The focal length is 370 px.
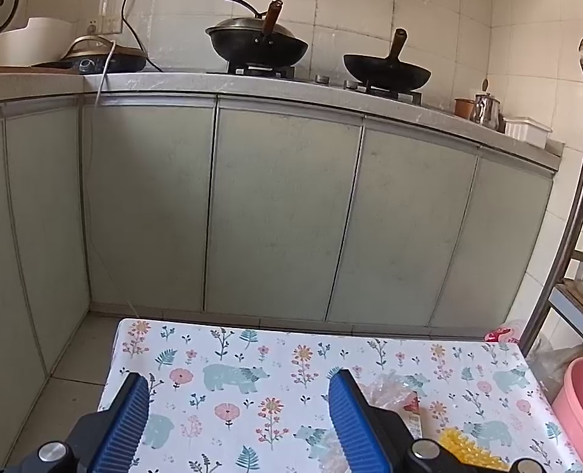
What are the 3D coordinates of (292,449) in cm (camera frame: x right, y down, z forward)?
(0.5, 17.7, 27.7)

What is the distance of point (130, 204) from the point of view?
0.987m

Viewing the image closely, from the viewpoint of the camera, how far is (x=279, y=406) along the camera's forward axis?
321 mm

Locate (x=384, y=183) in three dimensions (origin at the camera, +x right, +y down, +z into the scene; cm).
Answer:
(27.2, -15.7, 106.1)

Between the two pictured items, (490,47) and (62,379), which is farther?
(490,47)

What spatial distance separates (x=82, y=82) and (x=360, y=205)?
84.8 centimetres

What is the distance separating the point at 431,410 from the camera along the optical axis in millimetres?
344

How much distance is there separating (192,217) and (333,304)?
1.724ft

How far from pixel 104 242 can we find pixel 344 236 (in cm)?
71.3

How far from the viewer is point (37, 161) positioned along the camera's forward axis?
676 millimetres

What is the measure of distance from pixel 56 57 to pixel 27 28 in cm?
15.7

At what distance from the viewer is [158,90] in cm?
88.0

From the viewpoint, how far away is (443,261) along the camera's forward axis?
1183 mm

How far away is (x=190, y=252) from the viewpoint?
3.504ft

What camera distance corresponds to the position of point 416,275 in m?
1.189

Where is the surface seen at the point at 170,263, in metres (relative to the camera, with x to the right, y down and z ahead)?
(-0.359, 0.077, 1.072)

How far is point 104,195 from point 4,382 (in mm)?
589

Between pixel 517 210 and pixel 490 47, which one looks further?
pixel 490 47

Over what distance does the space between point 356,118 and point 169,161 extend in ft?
1.697

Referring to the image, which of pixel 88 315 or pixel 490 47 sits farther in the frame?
pixel 490 47

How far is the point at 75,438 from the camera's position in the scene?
0.219ft

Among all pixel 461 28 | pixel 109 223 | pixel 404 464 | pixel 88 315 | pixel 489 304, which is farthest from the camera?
pixel 461 28

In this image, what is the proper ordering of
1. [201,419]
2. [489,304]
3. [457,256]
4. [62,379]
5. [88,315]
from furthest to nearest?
[489,304] > [457,256] > [88,315] > [62,379] > [201,419]
